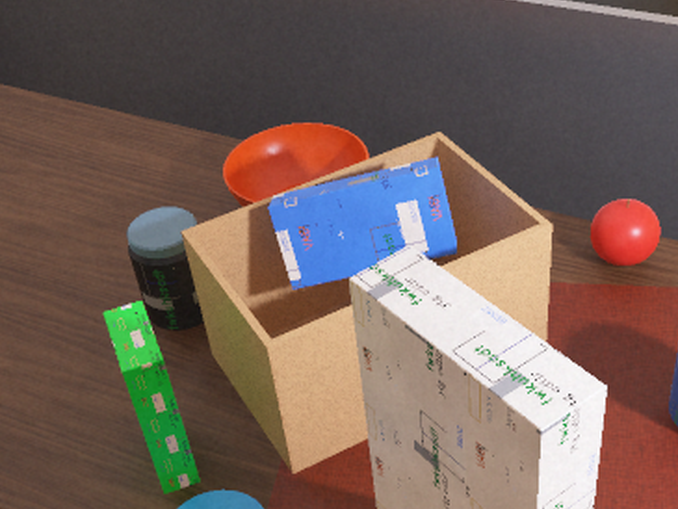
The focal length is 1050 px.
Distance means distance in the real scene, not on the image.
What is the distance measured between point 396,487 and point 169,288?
0.411 metres

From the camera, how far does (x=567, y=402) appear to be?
0.622 m

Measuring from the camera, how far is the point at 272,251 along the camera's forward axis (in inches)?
43.37

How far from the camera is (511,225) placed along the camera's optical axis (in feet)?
3.444

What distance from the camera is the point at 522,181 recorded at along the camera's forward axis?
163.1cm

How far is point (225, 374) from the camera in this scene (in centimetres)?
112.2

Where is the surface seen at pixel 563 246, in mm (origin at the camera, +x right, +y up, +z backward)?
(265, 10, -1235)

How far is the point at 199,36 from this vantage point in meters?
1.790

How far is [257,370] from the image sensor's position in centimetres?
97.0

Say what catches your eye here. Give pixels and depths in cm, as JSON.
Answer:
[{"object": "box", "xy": [363, 221], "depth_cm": 103.5}, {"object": "jar", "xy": [164, 268], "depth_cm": 112.3}]

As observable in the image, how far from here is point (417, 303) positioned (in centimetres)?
70.5

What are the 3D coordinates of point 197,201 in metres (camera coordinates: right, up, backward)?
(-0.183, 0.068, -1.380)
